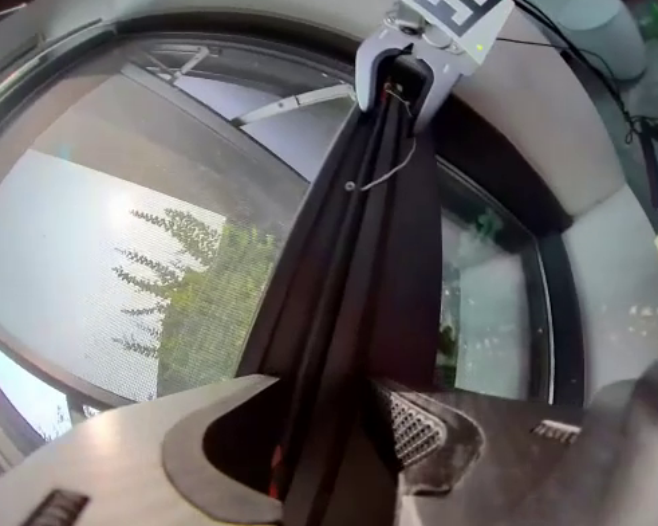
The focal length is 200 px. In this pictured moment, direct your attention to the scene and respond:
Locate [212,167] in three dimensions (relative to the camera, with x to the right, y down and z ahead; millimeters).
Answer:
(-296, -247, 452)

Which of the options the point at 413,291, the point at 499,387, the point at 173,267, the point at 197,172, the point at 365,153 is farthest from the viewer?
the point at 499,387

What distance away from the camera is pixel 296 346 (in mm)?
97

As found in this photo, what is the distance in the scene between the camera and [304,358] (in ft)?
0.312

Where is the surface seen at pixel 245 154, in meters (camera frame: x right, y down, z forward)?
(-0.233, -0.306, 0.514)

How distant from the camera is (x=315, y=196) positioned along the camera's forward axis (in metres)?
0.129

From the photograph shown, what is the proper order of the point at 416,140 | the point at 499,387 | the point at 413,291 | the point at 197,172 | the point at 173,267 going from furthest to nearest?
the point at 499,387 → the point at 197,172 → the point at 173,267 → the point at 416,140 → the point at 413,291

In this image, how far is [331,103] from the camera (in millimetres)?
380

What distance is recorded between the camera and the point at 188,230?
389 mm

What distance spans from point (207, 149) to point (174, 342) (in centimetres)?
46.9

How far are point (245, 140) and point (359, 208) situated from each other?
511 mm

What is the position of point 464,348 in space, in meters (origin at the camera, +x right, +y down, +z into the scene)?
(0.540, 0.336, 0.676)

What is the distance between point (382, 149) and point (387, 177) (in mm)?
32

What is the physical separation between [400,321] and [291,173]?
545mm

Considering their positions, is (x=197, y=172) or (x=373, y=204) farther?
(x=197, y=172)

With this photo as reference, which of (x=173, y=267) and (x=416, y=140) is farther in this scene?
(x=173, y=267)

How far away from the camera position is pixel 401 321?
0.376 ft

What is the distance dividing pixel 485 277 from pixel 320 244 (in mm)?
818

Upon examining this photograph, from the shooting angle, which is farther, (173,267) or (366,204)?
(173,267)

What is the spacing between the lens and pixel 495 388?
0.522m

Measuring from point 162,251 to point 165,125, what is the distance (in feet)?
1.131

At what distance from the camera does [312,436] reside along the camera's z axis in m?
0.086

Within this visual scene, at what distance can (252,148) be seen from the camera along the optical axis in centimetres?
49.3
